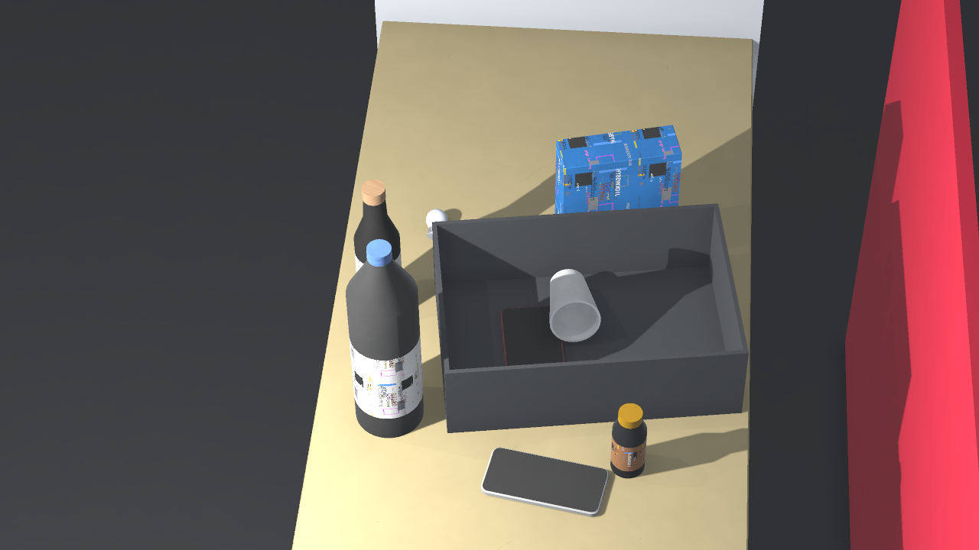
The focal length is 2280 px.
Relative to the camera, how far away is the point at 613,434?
2824 mm

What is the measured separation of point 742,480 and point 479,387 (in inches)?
13.81

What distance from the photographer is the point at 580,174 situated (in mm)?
2961

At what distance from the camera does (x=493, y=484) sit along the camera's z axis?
2852 millimetres

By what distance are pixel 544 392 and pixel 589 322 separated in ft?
0.575

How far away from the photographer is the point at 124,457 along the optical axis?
378.6 centimetres

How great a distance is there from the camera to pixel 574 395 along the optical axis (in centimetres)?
288.0

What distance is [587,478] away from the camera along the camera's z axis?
2.857m

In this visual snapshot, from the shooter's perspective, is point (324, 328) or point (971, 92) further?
point (971, 92)

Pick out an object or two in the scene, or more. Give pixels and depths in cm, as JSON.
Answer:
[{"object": "cup", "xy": [572, 307], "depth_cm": 304.6}]

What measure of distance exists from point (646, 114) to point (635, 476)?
65.7 cm

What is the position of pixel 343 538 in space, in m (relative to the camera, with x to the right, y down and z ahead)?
(-0.180, 0.325, 2.810)

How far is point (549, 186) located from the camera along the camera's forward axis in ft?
10.532

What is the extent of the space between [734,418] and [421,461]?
406mm

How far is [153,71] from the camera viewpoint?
14.476 ft

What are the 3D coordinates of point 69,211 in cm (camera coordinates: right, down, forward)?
(-76.6, -11.5, 416.3)

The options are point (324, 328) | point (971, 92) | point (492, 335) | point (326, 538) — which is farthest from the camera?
point (971, 92)

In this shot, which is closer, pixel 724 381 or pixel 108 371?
pixel 724 381
